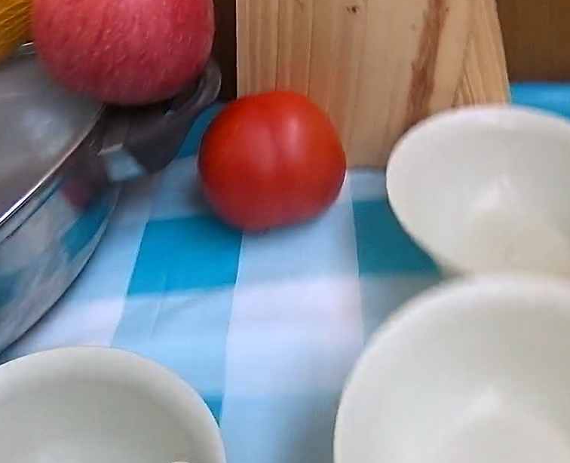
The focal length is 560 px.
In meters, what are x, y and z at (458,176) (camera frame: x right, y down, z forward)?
(0.080, -0.027, 0.251)

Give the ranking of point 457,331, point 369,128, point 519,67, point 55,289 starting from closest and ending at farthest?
point 457,331
point 55,289
point 369,128
point 519,67

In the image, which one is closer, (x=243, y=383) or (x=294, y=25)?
(x=243, y=383)

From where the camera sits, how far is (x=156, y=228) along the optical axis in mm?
299

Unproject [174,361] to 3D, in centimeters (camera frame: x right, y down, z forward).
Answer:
(-4.7, 5.5, 23.1)

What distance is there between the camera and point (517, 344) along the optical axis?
0.18 metres

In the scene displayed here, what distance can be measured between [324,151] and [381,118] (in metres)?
0.04

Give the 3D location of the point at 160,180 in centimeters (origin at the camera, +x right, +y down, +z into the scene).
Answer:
(-7.3, -3.2, 33.1)

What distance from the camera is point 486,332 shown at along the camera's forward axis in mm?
176

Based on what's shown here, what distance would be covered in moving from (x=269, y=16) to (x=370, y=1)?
4.9cm

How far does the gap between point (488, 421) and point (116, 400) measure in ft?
0.41

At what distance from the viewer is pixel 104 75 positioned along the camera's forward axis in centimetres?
21.8

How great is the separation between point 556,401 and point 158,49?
197 mm

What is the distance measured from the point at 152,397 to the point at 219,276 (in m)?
0.12

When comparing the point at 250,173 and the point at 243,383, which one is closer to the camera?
the point at 243,383

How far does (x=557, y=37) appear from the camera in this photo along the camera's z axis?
12.91 inches

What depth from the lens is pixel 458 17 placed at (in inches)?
9.28

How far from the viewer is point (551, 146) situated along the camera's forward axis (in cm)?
24.4

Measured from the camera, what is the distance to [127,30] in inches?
8.15

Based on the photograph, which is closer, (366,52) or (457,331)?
(457,331)

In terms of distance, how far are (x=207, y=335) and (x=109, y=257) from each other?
8.4 cm

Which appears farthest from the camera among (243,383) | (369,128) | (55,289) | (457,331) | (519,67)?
(519,67)

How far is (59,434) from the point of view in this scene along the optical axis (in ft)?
0.53
